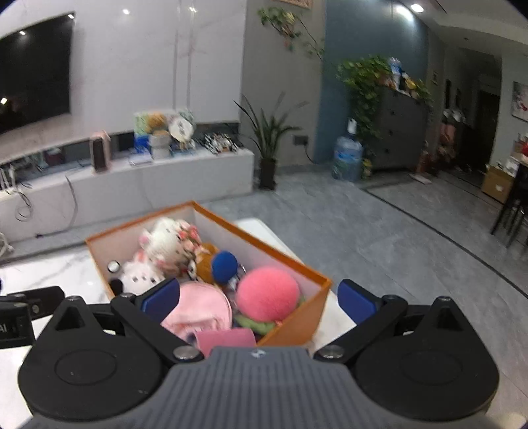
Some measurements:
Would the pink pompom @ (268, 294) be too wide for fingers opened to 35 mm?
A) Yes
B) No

A)

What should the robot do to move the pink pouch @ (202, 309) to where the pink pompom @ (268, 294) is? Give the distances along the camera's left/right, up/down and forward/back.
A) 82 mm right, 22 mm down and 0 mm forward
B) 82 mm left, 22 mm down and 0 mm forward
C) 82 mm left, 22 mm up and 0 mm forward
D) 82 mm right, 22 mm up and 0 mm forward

D)

